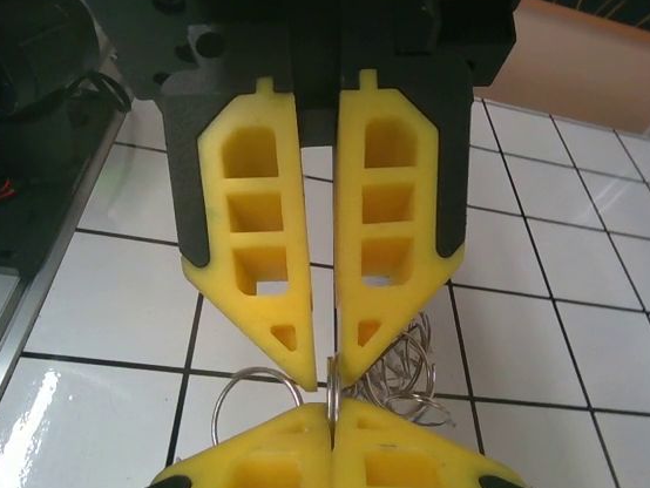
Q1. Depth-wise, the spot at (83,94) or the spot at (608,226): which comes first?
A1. The spot at (83,94).

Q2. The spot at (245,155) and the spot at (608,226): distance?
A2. About 51.4 centimetres.

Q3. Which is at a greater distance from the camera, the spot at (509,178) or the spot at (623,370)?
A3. The spot at (509,178).

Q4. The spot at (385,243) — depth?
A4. About 9.6 centimetres.

